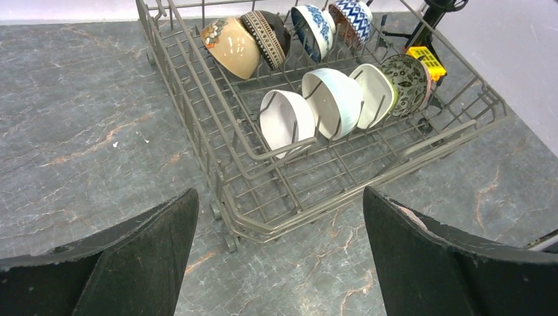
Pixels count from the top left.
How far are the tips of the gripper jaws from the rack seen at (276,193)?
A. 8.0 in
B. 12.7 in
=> B.
